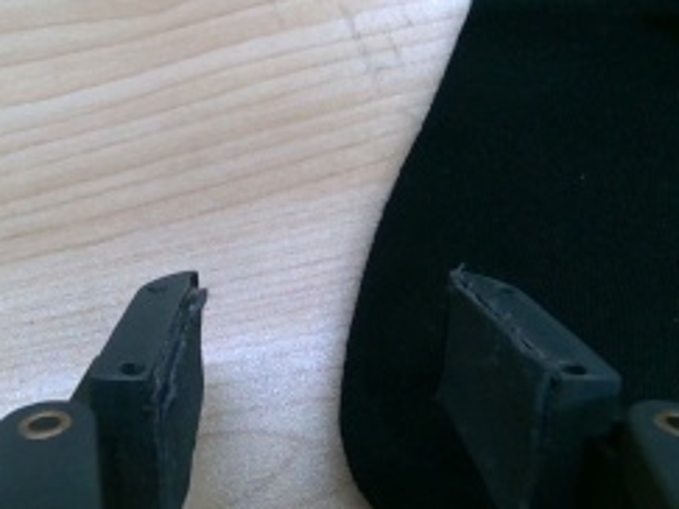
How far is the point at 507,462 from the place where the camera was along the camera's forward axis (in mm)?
80

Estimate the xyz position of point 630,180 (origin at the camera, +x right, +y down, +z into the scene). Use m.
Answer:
(0.070, -0.018, 0.158)

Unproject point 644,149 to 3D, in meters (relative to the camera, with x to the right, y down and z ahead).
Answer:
(0.075, -0.026, 0.163)

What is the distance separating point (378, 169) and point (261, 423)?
0.068 metres

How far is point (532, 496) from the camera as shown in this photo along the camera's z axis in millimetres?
75

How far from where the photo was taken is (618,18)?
17.9 centimetres

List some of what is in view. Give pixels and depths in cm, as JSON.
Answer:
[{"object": "sock", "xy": [593, 160], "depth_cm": 16.0}]

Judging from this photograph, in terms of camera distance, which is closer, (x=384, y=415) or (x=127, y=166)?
(x=384, y=415)

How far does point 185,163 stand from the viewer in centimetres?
14.5

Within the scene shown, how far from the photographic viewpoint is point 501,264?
142 mm

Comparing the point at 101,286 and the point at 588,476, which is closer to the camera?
the point at 588,476

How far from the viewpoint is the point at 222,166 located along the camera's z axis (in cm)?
14.6

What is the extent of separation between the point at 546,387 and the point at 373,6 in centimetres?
13.4

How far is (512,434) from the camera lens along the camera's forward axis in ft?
0.260

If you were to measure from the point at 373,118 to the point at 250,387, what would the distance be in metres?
0.076

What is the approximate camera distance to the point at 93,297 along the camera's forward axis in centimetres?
12.6

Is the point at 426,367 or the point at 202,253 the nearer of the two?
the point at 426,367

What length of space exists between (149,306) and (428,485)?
6.0 centimetres
